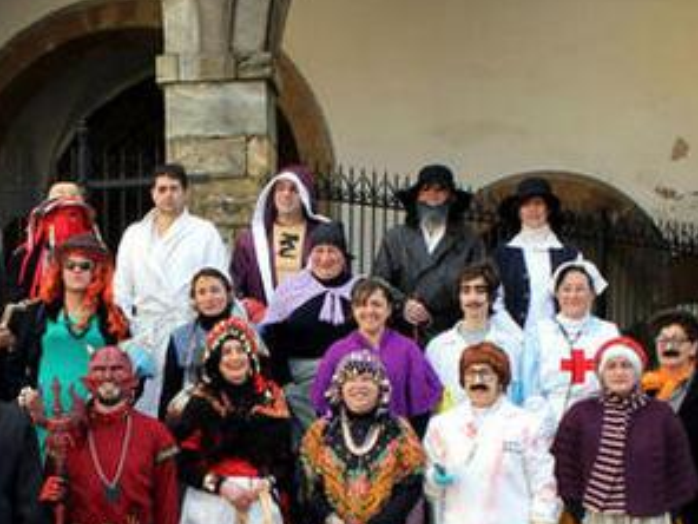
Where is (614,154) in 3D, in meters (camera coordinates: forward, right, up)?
(13.10, 1.88, 0.76)

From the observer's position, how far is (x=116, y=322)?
22.7 feet

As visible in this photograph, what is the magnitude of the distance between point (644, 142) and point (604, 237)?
1.19 m

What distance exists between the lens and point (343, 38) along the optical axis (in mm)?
13397

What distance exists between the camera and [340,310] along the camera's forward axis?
23.7 ft

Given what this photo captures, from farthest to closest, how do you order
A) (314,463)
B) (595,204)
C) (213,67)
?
(595,204) > (213,67) > (314,463)

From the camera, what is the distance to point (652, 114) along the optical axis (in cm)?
1310

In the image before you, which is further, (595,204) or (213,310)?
(595,204)

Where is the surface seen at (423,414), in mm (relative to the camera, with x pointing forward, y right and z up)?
(6866, 281, -581)

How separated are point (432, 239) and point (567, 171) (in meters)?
5.44

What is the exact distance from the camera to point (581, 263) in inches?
282

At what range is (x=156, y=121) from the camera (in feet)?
48.4

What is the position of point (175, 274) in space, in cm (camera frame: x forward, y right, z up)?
(732, -71, -5)

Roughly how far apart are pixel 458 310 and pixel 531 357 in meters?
0.65

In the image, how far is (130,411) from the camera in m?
6.23

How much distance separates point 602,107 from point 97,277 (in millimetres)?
7002

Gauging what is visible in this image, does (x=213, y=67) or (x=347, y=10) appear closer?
(x=213, y=67)

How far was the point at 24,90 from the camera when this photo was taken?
45.7 feet

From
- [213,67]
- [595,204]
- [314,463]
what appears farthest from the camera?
[595,204]

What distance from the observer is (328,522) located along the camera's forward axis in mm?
6284

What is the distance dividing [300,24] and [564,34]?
1931 mm

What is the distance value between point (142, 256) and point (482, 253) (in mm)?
1449

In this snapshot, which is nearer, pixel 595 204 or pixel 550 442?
pixel 550 442
